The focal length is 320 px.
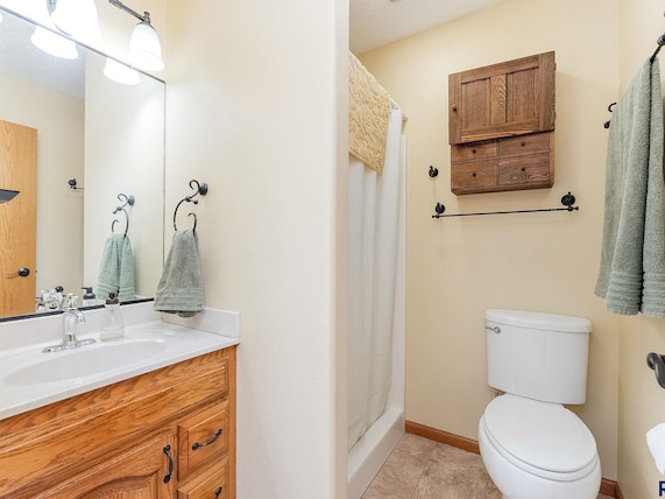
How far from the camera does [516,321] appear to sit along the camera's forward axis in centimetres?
152

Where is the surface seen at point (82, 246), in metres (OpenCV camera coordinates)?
(-1.04, -0.01, 1.33)

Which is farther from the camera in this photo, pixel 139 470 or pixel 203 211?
pixel 203 211

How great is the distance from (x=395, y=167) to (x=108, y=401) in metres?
1.64

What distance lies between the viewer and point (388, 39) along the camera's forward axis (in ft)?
6.61

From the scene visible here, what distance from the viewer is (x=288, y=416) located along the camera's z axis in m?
1.13

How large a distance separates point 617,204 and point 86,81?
2142 millimetres

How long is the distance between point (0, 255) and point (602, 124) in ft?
8.29

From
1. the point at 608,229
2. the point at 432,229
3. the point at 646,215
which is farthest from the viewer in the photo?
the point at 432,229

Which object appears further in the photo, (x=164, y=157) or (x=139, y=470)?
(x=164, y=157)

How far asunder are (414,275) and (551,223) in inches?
30.6

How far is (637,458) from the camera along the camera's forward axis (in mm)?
1210

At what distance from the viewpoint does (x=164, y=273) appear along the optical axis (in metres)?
1.30

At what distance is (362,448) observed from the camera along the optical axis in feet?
5.29

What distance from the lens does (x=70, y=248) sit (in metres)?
1.30

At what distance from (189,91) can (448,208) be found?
4.81 feet

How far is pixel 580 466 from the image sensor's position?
3.33 feet

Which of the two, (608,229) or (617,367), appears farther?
(617,367)

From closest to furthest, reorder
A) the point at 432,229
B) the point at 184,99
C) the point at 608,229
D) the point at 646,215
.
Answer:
the point at 646,215, the point at 608,229, the point at 184,99, the point at 432,229

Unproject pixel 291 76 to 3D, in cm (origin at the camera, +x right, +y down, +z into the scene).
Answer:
(-14, -61, 111)

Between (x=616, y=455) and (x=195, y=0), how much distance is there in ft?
9.30

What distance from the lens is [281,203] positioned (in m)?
1.14

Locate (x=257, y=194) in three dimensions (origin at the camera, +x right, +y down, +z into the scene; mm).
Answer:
(-280, -209, 1197)
